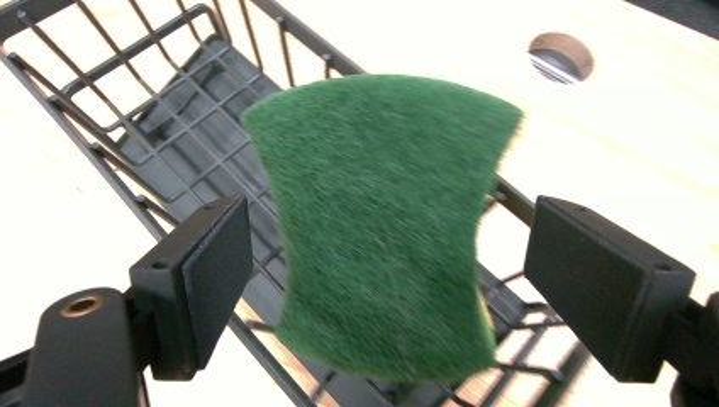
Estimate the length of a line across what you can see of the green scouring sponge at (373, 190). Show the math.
Actual size ≈ 9.1 cm
Opposite edges: (353, 372), (386, 75)
Apparent size = sqrt((386 - 353)^2 + (372 - 75)^2) = 299 px
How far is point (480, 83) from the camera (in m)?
0.261
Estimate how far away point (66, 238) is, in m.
0.212
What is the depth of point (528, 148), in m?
0.243
